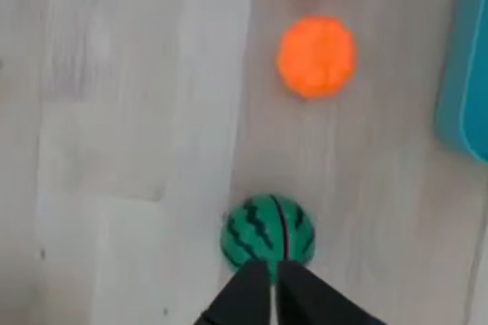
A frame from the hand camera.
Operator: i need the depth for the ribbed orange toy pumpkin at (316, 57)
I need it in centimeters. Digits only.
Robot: 28.9
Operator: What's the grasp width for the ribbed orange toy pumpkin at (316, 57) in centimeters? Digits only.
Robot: 4.9
